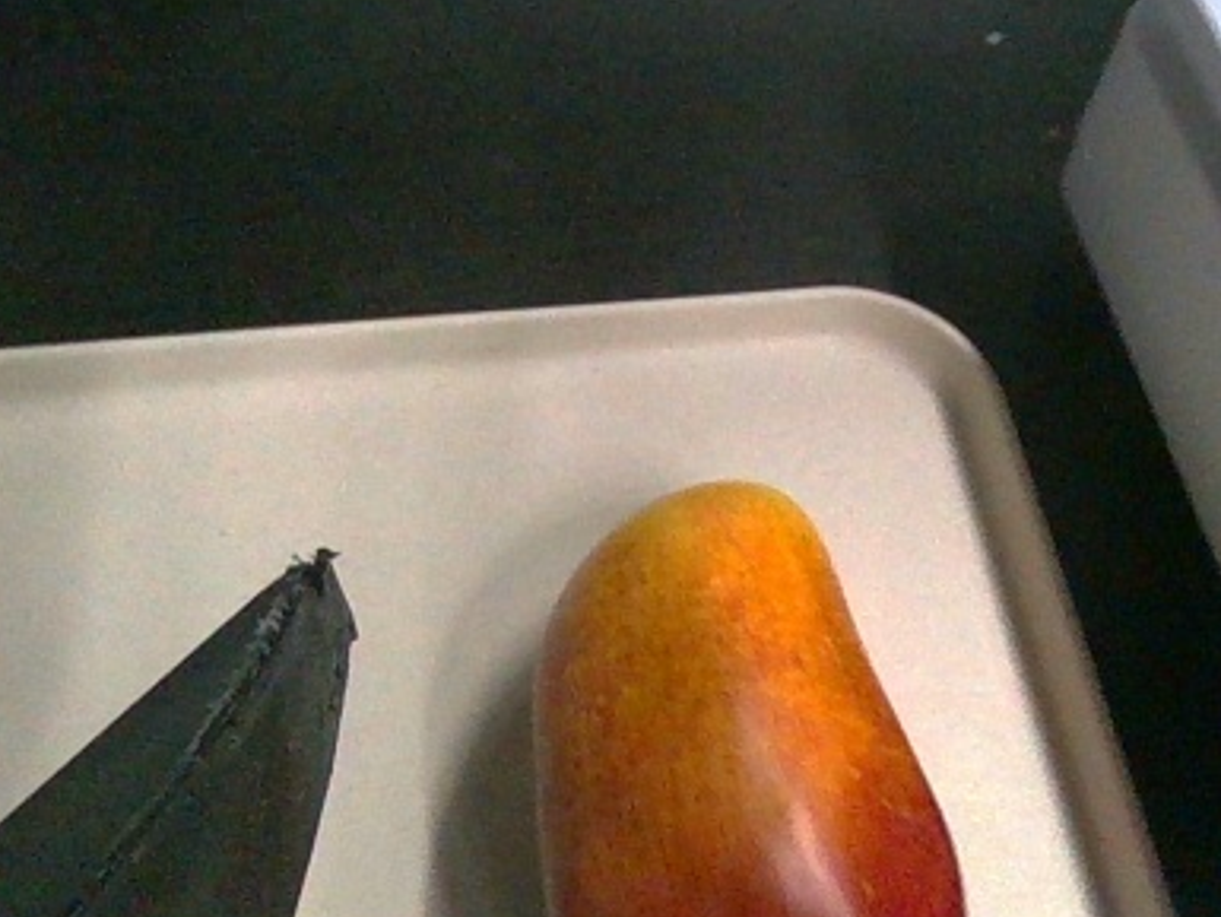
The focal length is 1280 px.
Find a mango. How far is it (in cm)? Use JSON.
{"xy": [746, 791], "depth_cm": 17.2}
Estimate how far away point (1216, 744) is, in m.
0.235
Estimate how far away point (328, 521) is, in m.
0.252
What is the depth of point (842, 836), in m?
0.171
